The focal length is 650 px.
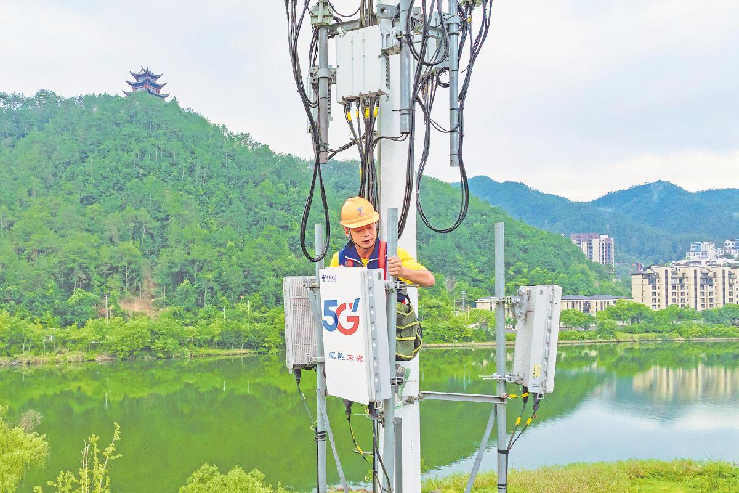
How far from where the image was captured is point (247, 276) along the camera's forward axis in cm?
3300

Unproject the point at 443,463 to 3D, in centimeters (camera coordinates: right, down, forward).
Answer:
(128, 379, 1137)

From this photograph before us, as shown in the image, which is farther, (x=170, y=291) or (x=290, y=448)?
(x=170, y=291)

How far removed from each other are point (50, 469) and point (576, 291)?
32432mm

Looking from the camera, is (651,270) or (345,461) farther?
(651,270)

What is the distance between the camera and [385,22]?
2764 millimetres

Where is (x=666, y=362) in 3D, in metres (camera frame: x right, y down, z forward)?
(11.52, 4.51, 25.31)

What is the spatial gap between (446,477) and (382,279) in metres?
7.55

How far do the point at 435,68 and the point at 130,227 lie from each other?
119 ft

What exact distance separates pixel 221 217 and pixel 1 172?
13.8 m

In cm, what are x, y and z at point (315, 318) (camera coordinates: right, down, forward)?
(-21, 28, 256)

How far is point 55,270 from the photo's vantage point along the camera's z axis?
104 ft

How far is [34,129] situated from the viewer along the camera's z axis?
45594 millimetres

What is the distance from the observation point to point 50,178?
4097 centimetres

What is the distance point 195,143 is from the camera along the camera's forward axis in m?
47.1

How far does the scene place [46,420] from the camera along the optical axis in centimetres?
1503

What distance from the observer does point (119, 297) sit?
3186 cm

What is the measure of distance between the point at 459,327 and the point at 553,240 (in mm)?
17264

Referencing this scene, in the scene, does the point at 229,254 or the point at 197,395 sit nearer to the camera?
the point at 197,395

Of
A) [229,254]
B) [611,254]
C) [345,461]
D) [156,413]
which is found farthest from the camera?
[611,254]

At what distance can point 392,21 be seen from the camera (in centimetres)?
277

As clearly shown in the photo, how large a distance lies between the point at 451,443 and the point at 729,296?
33571 mm

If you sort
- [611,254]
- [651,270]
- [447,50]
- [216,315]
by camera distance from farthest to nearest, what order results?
[611,254]
[651,270]
[216,315]
[447,50]
